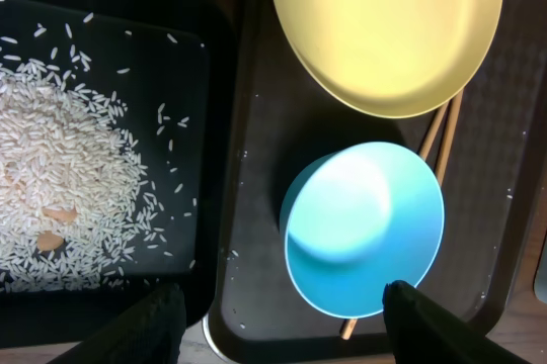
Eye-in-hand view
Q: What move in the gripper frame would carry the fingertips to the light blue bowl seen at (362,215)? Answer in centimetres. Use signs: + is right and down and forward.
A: [6.4, 6.7, 15.3]
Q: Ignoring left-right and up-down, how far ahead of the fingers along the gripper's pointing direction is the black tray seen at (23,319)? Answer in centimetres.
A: 5.9
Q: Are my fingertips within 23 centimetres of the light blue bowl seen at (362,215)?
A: Yes.
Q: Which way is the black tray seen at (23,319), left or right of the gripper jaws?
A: left
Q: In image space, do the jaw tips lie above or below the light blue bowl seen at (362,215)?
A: Below.
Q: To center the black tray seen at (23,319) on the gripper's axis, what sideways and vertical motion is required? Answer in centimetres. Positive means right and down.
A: [-14.4, 7.7]
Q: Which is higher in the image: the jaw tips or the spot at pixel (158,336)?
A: The jaw tips.
